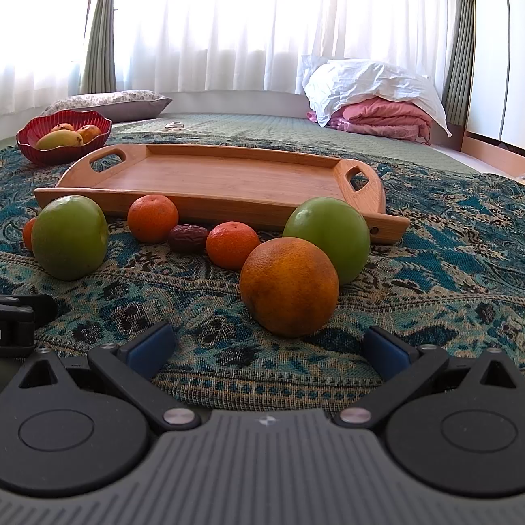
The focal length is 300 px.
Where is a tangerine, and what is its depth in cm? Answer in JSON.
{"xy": [232, 240], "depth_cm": 19.4}
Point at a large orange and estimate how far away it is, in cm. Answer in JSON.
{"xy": [288, 278], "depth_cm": 13.0}
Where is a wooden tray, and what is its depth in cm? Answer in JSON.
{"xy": [255, 187], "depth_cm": 33.4}
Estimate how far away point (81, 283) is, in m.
0.17
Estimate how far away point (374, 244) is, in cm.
25.4
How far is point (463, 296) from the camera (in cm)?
17.4
